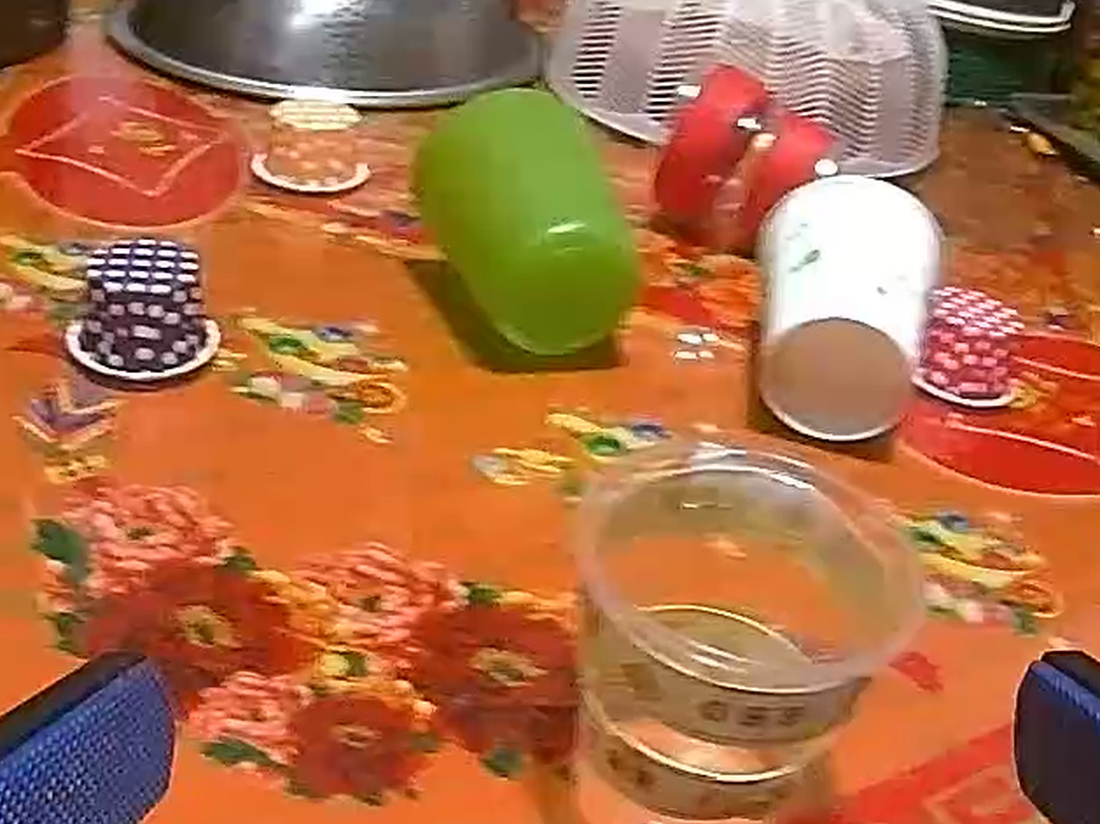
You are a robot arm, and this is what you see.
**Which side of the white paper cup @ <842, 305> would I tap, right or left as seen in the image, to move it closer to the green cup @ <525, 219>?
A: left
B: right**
B

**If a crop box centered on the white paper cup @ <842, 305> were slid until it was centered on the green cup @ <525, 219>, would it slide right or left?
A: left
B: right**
A

